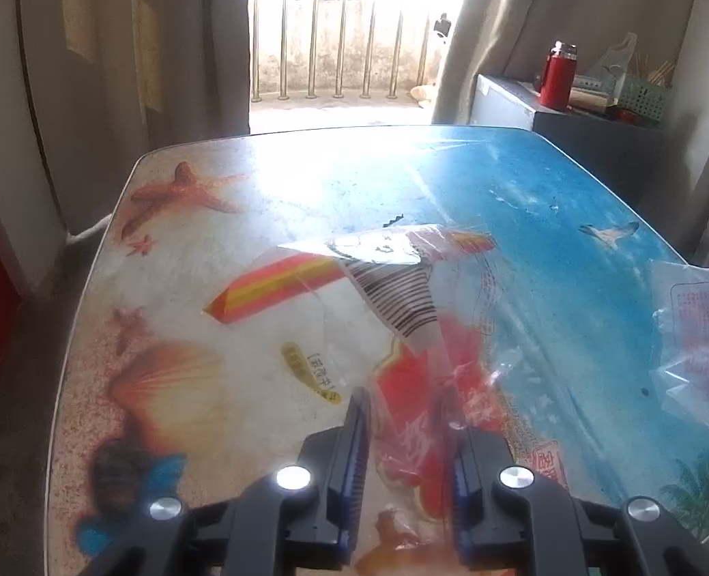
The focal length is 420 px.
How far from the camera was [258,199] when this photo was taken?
412 mm

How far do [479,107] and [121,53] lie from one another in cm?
109.9

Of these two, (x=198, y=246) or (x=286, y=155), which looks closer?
(x=198, y=246)

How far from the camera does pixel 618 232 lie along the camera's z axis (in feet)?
1.307

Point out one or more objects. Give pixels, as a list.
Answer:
- red-and-yellow wrapper (404, 333)

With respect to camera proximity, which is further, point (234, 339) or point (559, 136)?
point (559, 136)

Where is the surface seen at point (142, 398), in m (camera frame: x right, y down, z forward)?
(-0.138, 0.069, 0.238)

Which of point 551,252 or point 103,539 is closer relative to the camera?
point 103,539

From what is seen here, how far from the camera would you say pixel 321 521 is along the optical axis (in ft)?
0.228

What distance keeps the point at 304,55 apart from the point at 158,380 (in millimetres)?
2233

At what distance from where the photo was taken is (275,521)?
66mm

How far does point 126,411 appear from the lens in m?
0.230

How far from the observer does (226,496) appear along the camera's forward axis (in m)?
0.196

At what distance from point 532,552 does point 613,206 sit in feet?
1.671

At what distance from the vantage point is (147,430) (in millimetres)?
221

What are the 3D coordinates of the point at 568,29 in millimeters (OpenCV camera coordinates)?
(660, -852, 1036)

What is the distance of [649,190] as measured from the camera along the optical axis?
126.8 cm

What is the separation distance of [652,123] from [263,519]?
4.939 feet
